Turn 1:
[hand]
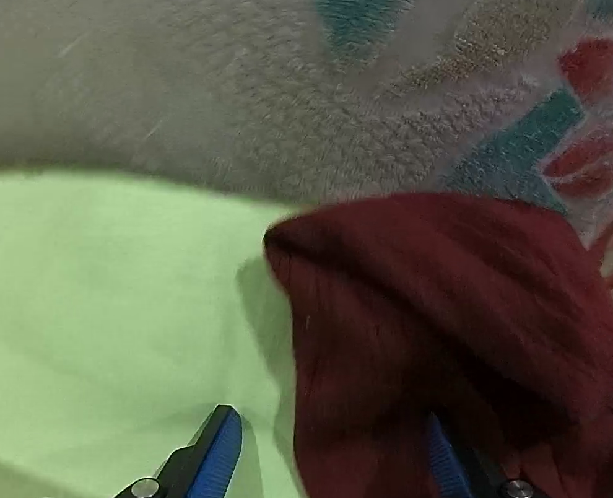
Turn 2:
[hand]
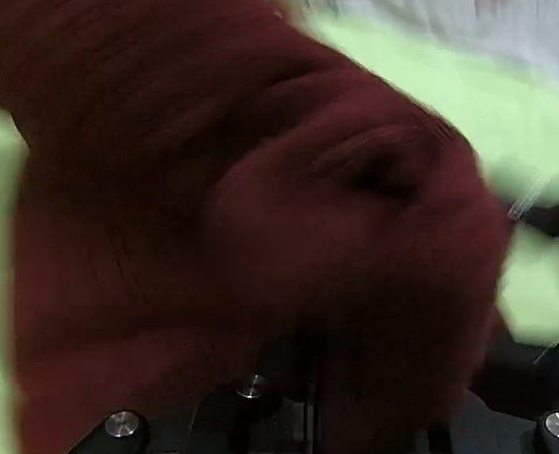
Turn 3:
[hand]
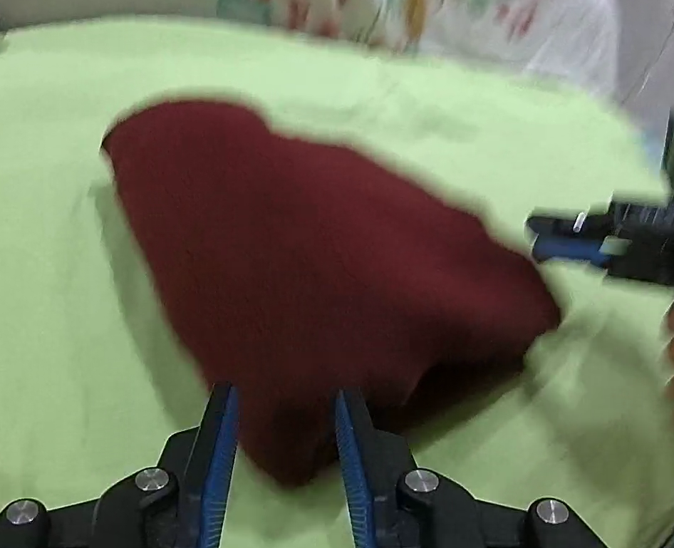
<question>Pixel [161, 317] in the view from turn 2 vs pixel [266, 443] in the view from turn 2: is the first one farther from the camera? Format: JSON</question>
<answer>{"estimate": true}</answer>
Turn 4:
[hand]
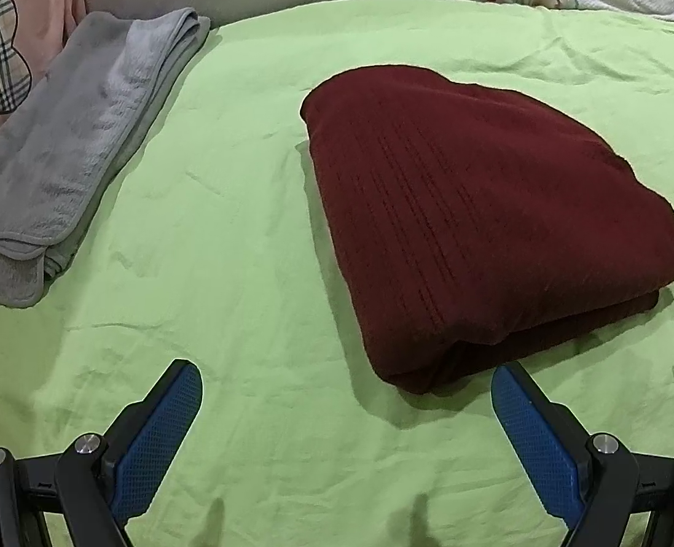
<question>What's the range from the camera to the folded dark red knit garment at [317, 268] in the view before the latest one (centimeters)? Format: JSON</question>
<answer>{"estimate_cm": 18}</answer>
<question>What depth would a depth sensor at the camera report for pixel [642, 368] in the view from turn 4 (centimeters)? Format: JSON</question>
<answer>{"estimate_cm": 19}</answer>
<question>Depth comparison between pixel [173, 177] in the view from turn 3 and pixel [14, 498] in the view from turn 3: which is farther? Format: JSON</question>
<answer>{"estimate": "pixel [173, 177] in the view from turn 3"}</answer>
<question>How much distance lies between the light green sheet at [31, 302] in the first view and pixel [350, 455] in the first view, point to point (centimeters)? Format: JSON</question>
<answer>{"estimate_cm": 13}</answer>
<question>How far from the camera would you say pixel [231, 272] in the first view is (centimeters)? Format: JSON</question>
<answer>{"estimate_cm": 14}</answer>
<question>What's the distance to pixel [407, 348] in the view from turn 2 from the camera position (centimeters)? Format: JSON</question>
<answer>{"estimate_cm": 8}</answer>
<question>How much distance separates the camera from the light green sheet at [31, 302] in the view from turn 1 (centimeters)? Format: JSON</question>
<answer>{"estimate_cm": 11}</answer>
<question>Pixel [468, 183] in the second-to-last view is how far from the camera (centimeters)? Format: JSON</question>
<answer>{"estimate_cm": 48}</answer>
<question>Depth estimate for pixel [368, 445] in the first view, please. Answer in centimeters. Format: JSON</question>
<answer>{"estimate_cm": 11}</answer>
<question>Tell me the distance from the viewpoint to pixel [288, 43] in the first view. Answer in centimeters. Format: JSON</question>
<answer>{"estimate_cm": 12}</answer>
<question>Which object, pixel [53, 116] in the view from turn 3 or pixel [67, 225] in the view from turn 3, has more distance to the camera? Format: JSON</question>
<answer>{"estimate": "pixel [53, 116] in the view from turn 3"}</answer>
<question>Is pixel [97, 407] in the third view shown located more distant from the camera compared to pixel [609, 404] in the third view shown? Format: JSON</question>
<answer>{"estimate": false}</answer>
